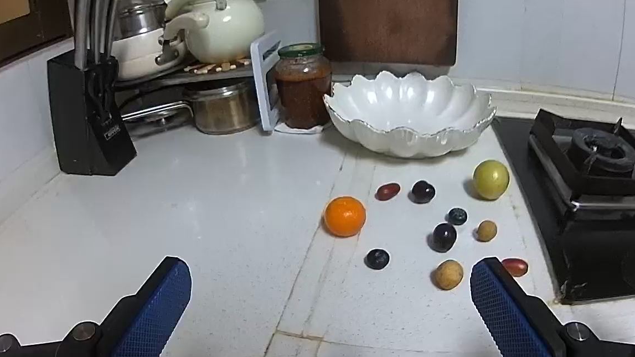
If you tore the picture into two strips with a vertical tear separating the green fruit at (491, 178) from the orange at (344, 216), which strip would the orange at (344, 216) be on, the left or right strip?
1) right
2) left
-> 2)
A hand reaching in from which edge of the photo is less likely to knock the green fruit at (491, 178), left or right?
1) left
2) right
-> 1)
